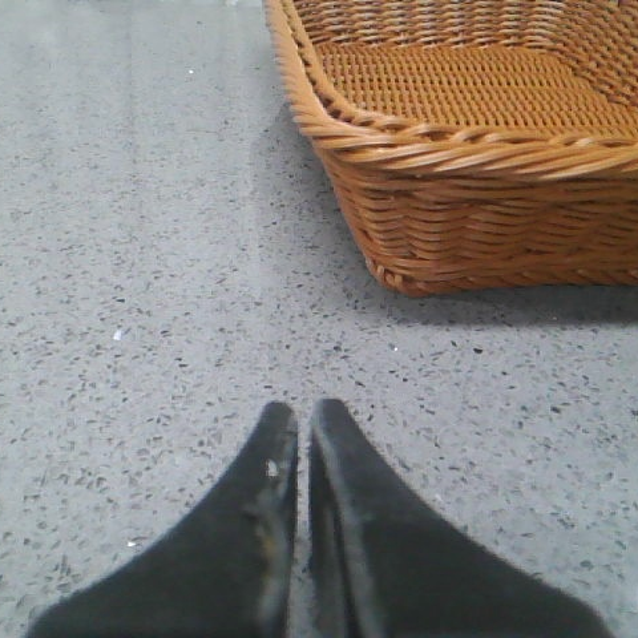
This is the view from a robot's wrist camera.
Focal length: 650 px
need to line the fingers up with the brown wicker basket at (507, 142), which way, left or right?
right
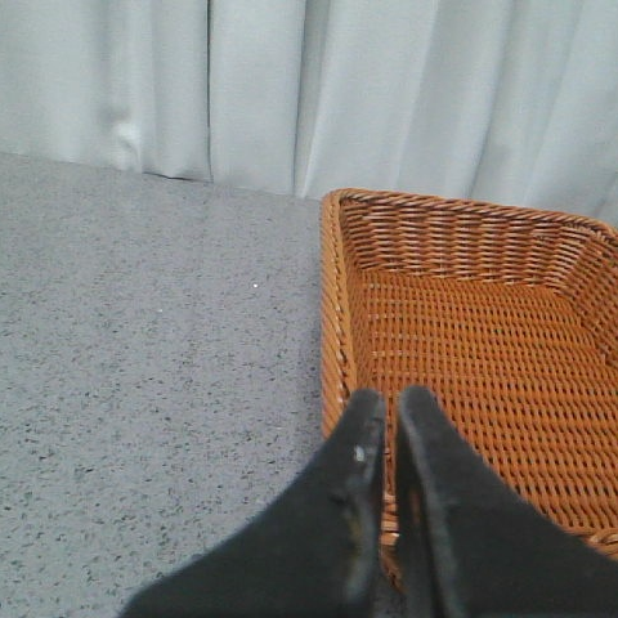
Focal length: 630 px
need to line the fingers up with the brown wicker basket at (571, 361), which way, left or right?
right
